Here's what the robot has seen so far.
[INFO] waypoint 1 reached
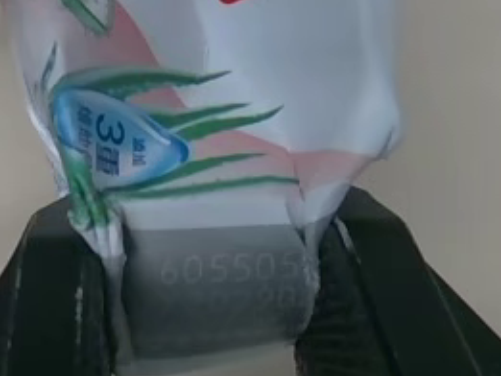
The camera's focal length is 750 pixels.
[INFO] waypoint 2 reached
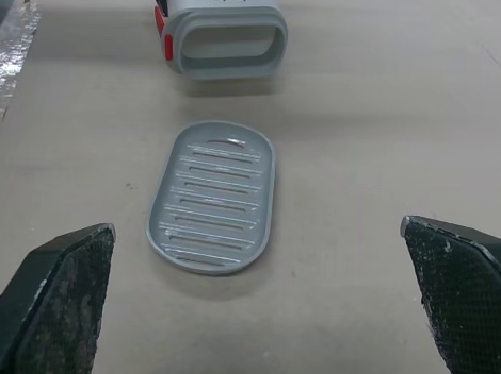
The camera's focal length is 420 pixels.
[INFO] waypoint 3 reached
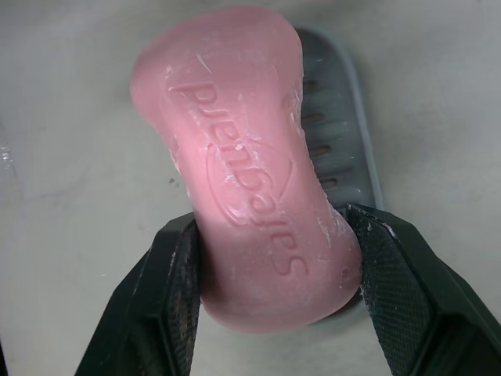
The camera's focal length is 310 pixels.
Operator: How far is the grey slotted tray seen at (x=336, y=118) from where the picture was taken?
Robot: 10.2 centimetres.
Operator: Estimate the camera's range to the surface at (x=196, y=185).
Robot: 8.0 centimetres.
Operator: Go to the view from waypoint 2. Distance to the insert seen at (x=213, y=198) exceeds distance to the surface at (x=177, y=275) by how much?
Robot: 2.9 centimetres.
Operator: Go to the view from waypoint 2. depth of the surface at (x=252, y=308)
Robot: 17.0 centimetres.
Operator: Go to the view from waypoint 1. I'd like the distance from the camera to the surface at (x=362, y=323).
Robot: 7.0 centimetres.
